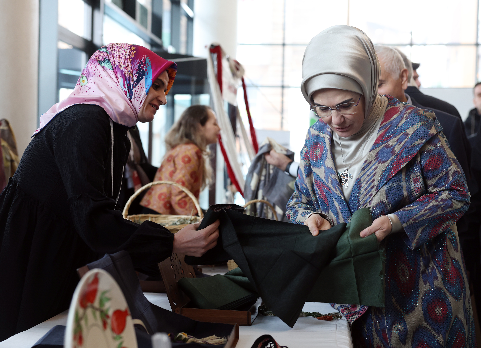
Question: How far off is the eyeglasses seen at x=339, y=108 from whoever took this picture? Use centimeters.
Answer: 181.6 cm

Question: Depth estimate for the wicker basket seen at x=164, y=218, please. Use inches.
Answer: 101.5 in

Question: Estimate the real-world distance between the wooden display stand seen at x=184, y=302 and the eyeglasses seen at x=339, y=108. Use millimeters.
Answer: 701 mm

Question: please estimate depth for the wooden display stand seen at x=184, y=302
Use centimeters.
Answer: 178.4 cm

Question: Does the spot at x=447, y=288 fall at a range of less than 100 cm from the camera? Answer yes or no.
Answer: no

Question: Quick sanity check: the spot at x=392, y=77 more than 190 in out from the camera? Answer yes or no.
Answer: no

